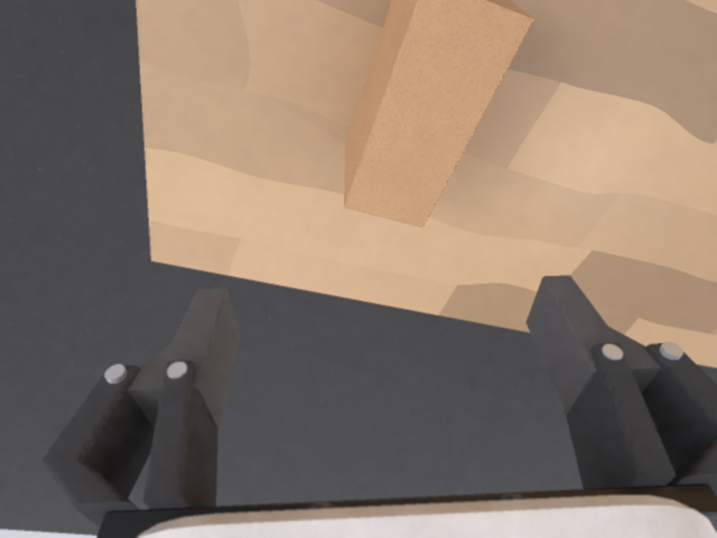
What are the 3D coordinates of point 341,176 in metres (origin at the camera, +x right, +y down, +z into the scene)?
(-0.012, -0.062, 0.285)

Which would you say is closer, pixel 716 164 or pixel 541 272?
pixel 716 164

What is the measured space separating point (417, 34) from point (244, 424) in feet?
7.419

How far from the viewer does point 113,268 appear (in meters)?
1.413

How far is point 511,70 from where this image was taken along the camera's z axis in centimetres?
23.9

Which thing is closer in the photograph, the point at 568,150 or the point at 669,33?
the point at 669,33

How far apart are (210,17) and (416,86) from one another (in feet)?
0.404

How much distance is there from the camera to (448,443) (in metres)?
2.329

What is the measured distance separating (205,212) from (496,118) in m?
0.206

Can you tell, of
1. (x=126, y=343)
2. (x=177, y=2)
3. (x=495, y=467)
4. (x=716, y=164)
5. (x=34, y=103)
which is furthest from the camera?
(x=495, y=467)

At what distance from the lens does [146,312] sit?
1.564 meters

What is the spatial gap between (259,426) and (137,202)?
1380 mm

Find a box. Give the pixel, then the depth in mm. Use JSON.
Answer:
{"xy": [426, 101], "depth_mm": 180}

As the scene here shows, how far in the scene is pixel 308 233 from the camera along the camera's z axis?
12.51 inches

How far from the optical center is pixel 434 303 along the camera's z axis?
0.372 metres

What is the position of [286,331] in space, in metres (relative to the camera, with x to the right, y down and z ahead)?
(-0.281, 0.242, 1.649)

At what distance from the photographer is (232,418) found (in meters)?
2.116

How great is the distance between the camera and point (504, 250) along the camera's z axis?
33.1 cm
